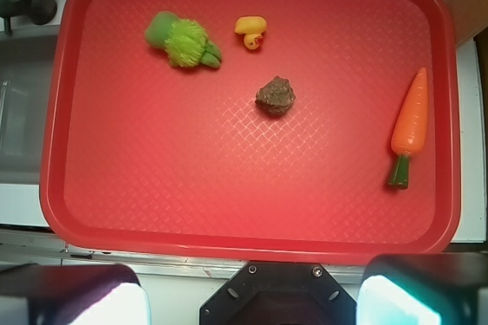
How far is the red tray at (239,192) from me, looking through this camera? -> It's roughly 0.283 m from the lens.
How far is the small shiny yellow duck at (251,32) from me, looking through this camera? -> It's roughly 0.279 m from the lens.
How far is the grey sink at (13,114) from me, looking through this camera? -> It's roughly 0.331 m from the lens.
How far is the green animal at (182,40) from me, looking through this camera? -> It's roughly 0.272 m from the lens.
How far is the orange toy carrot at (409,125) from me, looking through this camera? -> It's roughly 0.261 m from the lens.
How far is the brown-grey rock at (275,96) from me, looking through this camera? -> It's roughly 0.268 m from the lens.
